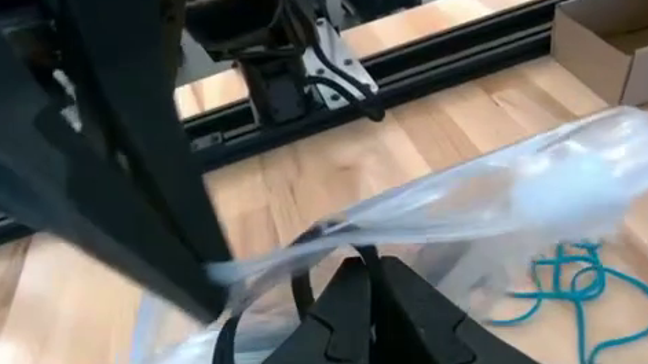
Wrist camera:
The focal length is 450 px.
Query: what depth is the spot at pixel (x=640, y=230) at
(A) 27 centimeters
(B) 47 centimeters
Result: (A) 27 centimeters
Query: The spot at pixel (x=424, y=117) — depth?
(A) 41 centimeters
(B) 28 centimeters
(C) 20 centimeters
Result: (A) 41 centimeters
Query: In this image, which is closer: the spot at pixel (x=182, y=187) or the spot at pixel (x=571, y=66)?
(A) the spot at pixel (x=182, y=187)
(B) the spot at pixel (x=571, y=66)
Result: (A) the spot at pixel (x=182, y=187)
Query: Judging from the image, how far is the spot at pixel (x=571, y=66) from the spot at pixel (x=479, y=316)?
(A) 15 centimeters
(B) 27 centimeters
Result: (B) 27 centimeters
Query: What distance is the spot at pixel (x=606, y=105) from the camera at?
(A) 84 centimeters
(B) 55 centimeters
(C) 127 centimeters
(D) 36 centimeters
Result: (D) 36 centimeters
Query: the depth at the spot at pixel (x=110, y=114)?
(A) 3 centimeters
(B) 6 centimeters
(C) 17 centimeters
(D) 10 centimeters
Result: (D) 10 centimeters
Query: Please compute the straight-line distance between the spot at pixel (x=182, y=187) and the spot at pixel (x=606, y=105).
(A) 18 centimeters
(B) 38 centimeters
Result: (B) 38 centimeters
